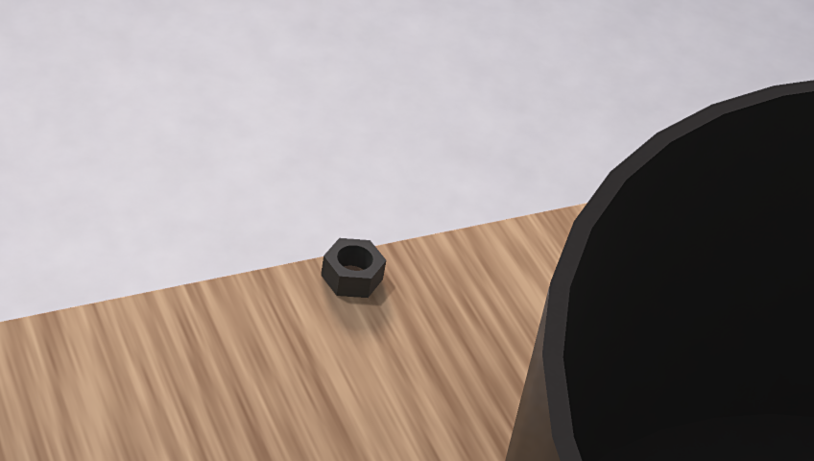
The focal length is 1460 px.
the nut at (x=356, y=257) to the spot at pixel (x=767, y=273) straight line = 3.9 inches.
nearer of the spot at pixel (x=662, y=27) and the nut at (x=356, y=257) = The nut at (x=356, y=257).
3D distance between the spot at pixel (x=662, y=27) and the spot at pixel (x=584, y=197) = 12.3 inches.
